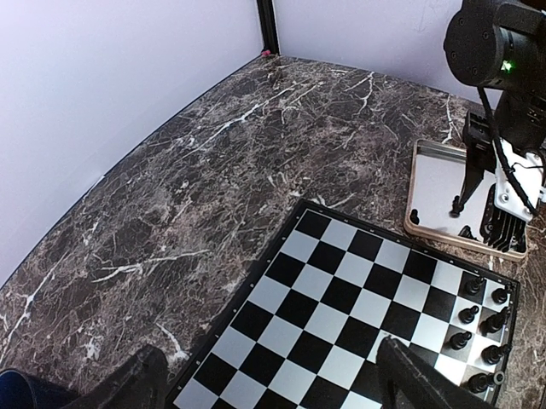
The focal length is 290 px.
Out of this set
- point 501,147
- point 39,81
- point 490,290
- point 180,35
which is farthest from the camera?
point 180,35

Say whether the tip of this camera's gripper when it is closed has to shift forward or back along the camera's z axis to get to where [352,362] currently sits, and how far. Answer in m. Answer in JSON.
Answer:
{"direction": "forward", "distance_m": 0.132}

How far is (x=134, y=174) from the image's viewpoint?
0.462 metres

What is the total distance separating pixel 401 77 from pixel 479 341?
1.974 ft

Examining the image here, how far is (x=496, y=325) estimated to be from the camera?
203mm

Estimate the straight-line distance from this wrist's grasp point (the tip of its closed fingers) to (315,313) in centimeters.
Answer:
18.0

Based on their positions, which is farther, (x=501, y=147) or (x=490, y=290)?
(x=490, y=290)

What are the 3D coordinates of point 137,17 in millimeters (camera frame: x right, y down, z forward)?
(-235, -345, 424)

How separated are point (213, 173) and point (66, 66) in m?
0.312

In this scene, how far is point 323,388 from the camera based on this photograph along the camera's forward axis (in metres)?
0.215

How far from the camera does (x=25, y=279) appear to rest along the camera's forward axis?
353 millimetres

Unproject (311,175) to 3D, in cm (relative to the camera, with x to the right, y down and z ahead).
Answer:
(6.2, -4.2, 39.6)

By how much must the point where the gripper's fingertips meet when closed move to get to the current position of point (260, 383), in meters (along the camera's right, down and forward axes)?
(-0.007, 0.103, 0.133)

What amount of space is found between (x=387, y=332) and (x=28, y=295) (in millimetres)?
488

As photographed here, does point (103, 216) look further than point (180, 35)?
No

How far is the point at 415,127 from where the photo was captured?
43.1 centimetres

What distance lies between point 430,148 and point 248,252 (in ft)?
1.013

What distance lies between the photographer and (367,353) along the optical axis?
227mm

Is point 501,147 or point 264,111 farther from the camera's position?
point 264,111

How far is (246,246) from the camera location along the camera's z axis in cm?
34.0

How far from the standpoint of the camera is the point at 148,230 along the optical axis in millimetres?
378

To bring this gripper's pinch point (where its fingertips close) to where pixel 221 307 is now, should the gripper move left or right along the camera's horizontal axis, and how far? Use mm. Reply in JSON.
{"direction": "left", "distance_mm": 50}

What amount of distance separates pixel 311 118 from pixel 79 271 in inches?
17.31

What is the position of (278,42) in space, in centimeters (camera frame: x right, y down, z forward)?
(3.5, -46.5, 74.4)

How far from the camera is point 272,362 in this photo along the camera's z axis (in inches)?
9.31

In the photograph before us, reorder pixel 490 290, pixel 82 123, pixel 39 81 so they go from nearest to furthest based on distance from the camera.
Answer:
pixel 490 290, pixel 39 81, pixel 82 123

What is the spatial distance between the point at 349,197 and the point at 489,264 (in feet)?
0.647
